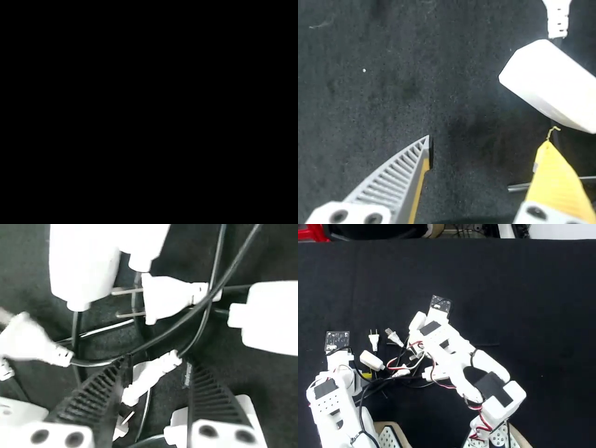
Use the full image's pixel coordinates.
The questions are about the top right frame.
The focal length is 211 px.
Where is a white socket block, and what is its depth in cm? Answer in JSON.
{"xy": [551, 86], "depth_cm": 9.9}
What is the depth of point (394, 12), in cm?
13.8
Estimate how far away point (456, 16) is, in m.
0.131
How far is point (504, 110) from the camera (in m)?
0.130
